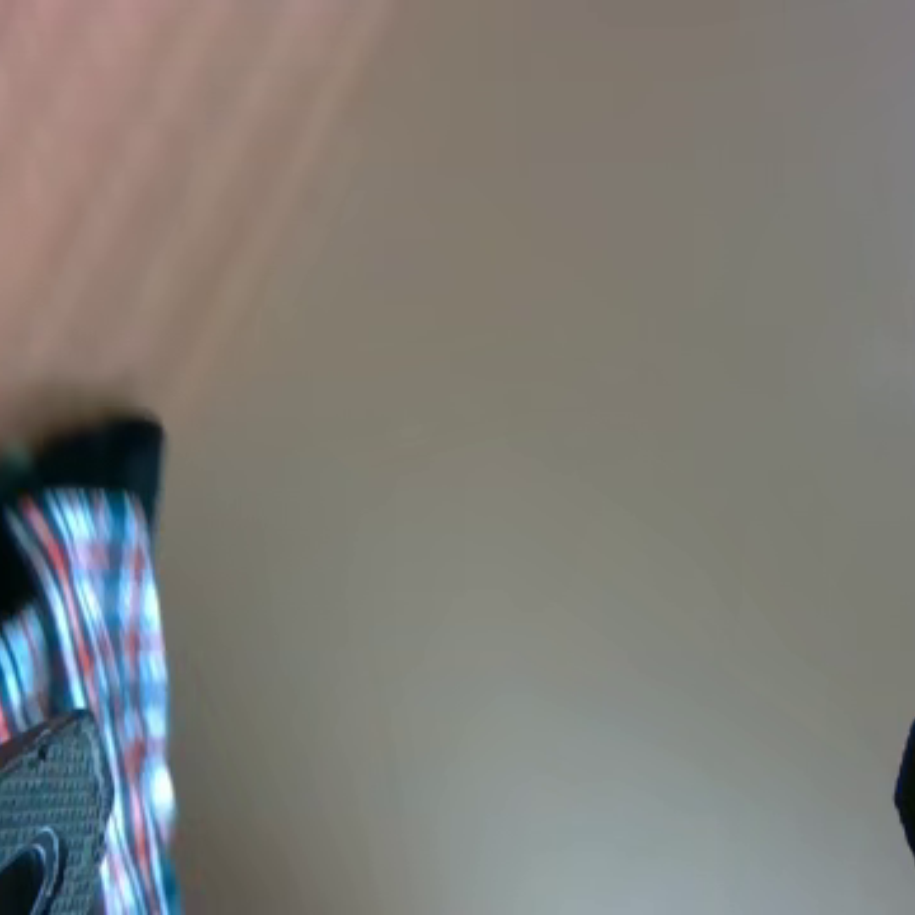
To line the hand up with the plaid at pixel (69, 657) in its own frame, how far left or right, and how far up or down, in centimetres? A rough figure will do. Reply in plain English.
To center the plaid at pixel (69, 657) on the tool axis, the gripper moves 17 centimetres to the left and 12 centimetres down.

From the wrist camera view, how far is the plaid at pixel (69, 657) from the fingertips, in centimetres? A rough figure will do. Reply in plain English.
Distance from the claw tips to the plaid at pixel (69, 657) is estimated at 27 centimetres.

